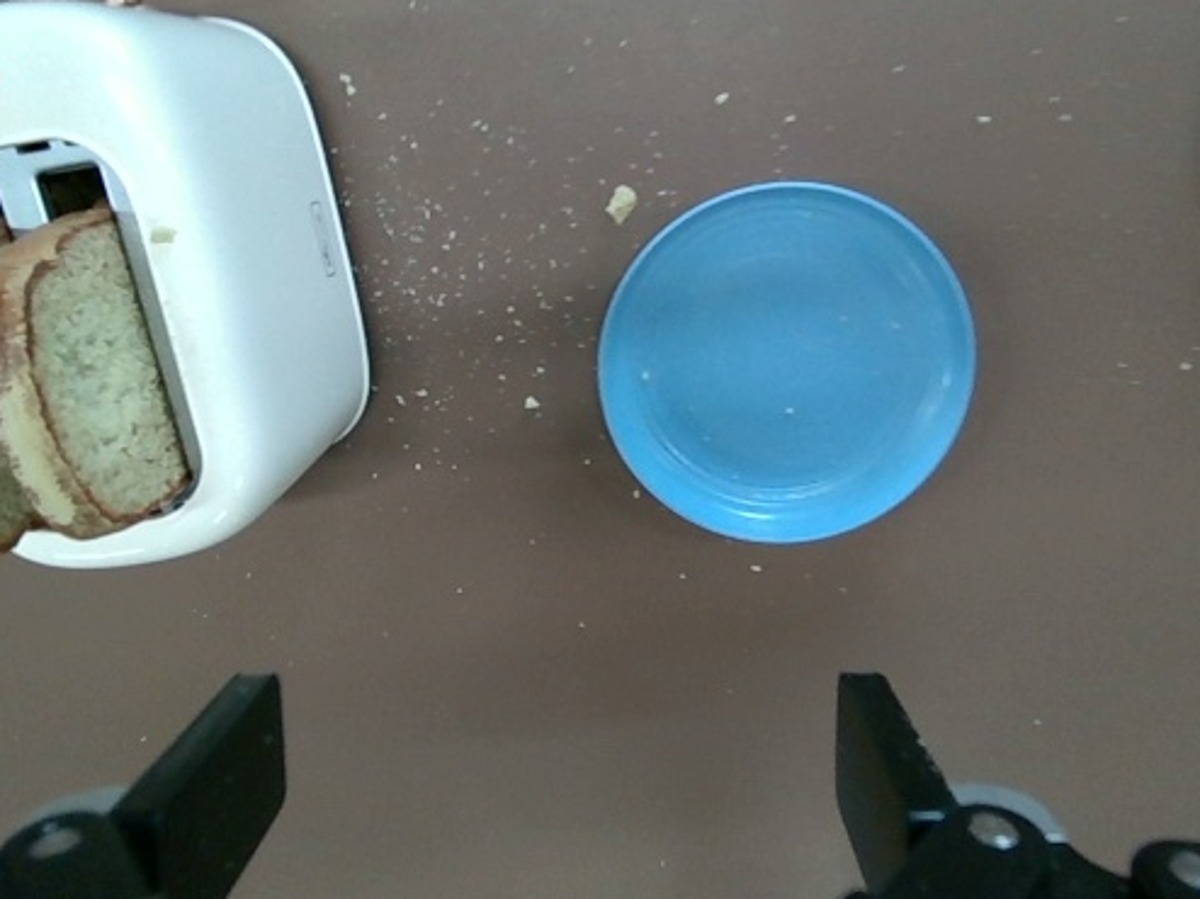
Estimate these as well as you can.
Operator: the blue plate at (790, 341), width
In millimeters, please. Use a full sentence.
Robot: Measured across, the blue plate at (790, 341) comes to 198 mm.
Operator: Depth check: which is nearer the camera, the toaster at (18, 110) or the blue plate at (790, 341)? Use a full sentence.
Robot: Of the two, the toaster at (18, 110) and the blue plate at (790, 341), the one nearest the camera is the toaster.
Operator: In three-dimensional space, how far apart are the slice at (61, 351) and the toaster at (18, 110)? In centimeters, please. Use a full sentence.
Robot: The segment joining the slice at (61, 351) and the toaster at (18, 110) has a length of 9.6 cm.
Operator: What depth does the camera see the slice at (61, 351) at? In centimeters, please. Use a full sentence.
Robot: The slice at (61, 351) sits 30.8 cm from the camera.
